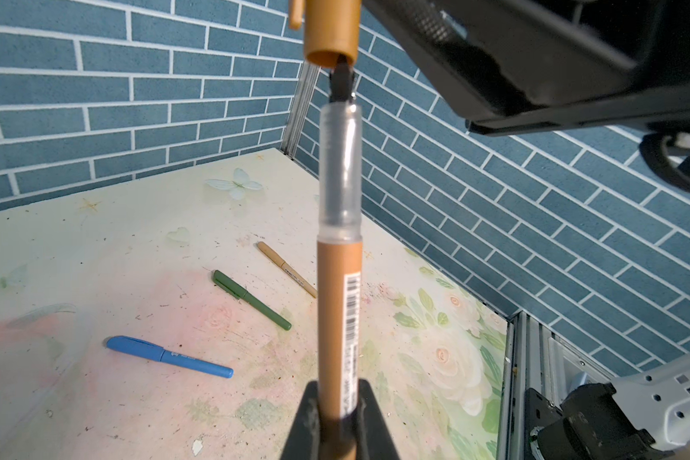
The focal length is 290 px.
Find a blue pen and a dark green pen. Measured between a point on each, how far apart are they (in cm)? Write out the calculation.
Blue pen: at (129, 345), depth ≈ 33.1 cm
Dark green pen: at (230, 286), depth ≈ 43.2 cm
Gap in the image plane ≈ 8.9 cm
Depth gap = 43.2 - 33.1 = 10.1 cm
Distance = √(gap in the image plane² + depth gap²) = √(8.9² + 10.1²) = 13.5 cm
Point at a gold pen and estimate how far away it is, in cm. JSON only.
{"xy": [264, 248], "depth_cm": 51.6}
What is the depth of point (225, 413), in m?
0.32
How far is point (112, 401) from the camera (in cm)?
29.4
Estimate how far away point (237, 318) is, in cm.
40.8
